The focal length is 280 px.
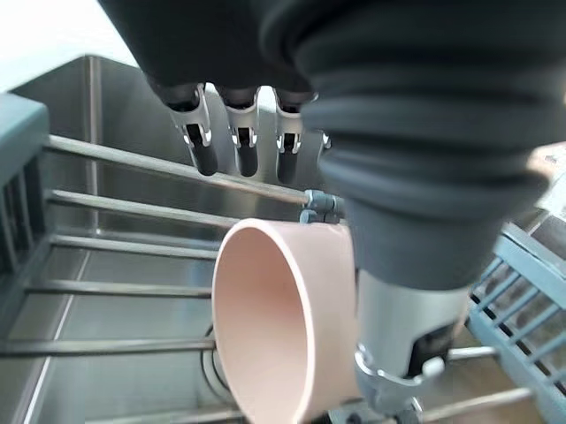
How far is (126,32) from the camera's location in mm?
70

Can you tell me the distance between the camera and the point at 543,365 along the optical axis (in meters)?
0.21

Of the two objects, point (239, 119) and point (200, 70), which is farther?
point (239, 119)

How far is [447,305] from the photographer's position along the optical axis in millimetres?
60

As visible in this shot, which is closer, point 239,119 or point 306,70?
point 306,70

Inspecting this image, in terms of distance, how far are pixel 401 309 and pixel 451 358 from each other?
23.2 centimetres

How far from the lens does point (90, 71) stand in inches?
10.34

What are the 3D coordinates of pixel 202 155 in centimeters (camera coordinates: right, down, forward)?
(-5.2, -4.3, 16.6)

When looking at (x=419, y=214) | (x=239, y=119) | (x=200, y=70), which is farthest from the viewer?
(x=239, y=119)

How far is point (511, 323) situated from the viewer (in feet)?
0.78

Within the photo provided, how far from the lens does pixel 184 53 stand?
0.08 m

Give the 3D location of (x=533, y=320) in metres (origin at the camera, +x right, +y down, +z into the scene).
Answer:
(0.199, 0.075, 0.225)

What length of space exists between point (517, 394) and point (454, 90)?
28.0 centimetres

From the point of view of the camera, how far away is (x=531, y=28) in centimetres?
3.6

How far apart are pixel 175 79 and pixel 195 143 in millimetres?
69

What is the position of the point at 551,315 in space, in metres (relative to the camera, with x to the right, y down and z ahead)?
(0.205, 0.069, 0.216)

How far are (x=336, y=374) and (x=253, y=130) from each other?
13.1 centimetres

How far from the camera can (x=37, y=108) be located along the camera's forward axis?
0.13 metres

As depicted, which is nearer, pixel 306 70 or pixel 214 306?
pixel 306 70

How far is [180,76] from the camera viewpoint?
8.8cm

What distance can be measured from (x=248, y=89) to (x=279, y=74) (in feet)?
0.14

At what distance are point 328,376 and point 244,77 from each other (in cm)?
10.6

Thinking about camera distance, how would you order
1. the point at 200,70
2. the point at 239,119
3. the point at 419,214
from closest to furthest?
the point at 419,214 → the point at 200,70 → the point at 239,119
